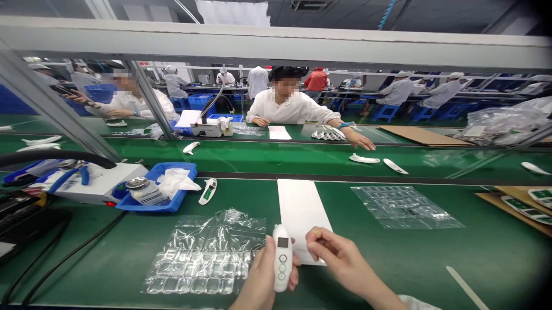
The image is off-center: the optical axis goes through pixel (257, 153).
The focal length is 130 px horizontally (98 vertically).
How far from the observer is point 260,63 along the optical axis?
2643 mm

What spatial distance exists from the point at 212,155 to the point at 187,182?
555 mm

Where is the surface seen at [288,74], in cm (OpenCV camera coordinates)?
(16.1, -53.8, 68.9)

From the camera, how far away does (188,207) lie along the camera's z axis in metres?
0.39

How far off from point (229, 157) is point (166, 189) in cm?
57.2

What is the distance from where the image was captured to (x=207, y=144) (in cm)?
88.6

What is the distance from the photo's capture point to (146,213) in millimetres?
376

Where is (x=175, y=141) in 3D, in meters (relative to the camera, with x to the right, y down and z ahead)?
(-0.501, -0.096, 0.822)

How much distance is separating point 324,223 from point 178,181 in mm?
465

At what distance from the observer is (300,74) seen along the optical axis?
2.288 ft

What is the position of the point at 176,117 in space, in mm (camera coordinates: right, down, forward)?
(-560, -329, 925)

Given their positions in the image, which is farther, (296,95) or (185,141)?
(296,95)

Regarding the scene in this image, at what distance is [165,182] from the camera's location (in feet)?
1.47

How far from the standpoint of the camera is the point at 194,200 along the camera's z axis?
1.337 feet

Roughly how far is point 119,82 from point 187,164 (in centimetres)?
91.6

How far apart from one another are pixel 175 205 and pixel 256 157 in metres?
0.72

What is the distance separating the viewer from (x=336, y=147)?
0.83 m

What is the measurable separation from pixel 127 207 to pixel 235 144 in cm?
69.3

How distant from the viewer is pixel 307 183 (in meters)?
0.49
